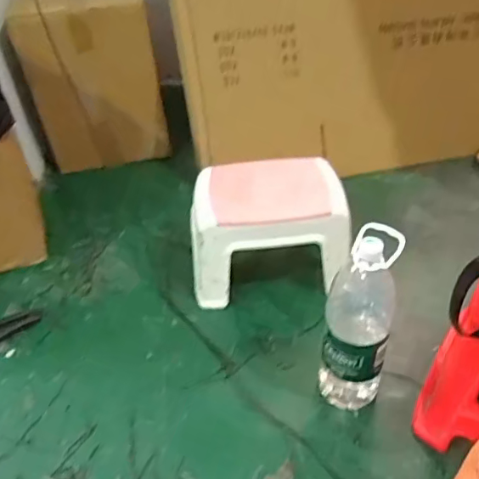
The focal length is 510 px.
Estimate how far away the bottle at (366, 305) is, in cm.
78.8
